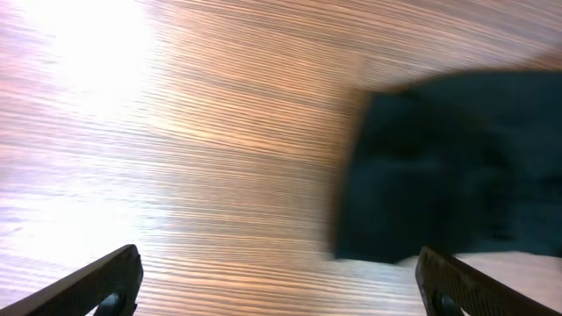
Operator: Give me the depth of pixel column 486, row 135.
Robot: Somewhere near 284 mm.
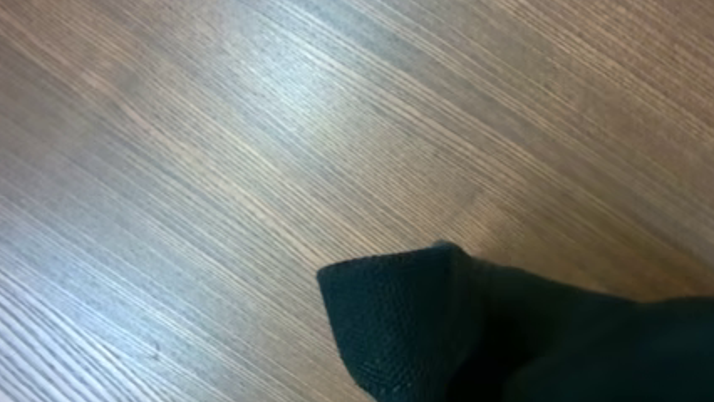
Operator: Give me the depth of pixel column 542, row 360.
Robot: Somewhere near 288 mm.
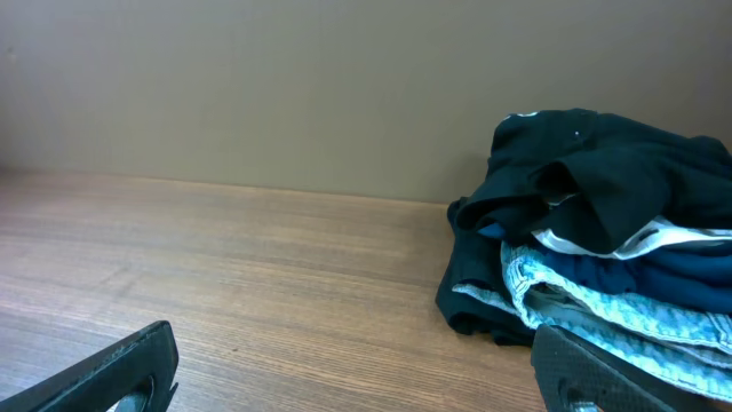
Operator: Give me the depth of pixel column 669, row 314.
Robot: Somewhere near 288 mm.
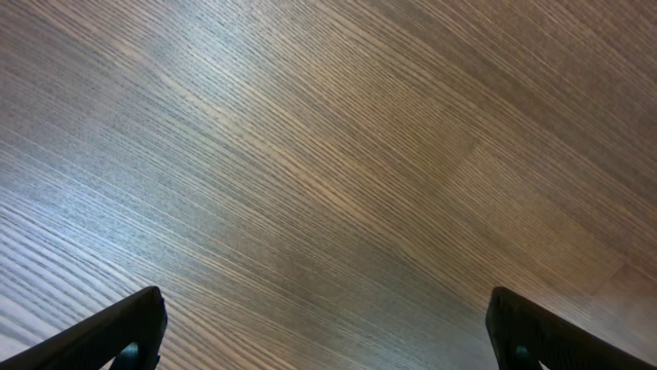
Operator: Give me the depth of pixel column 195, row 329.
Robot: Somewhere near 247 mm.
